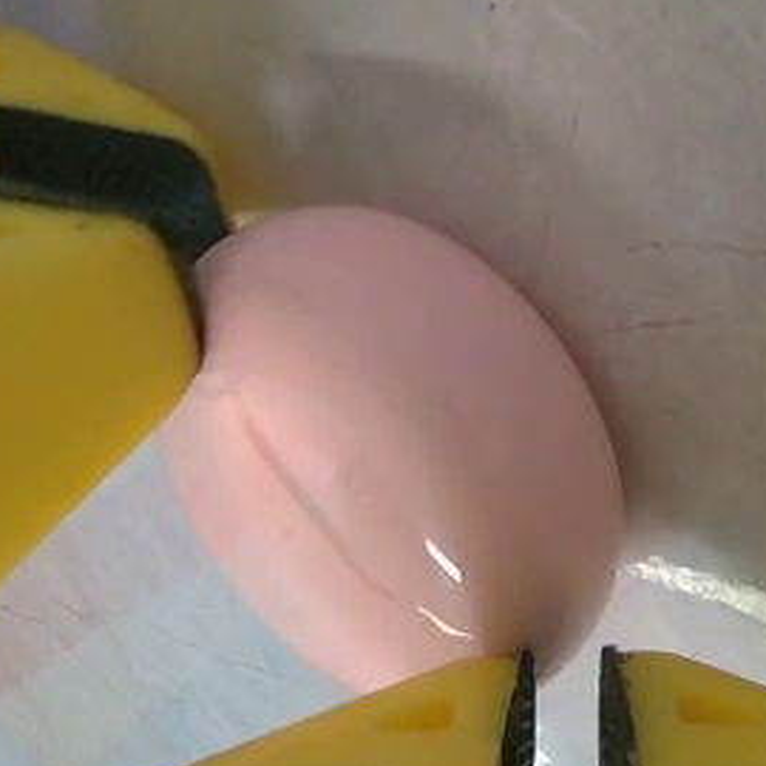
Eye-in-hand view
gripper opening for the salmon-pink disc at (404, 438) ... 5 centimetres
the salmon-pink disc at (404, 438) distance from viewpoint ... 9 centimetres
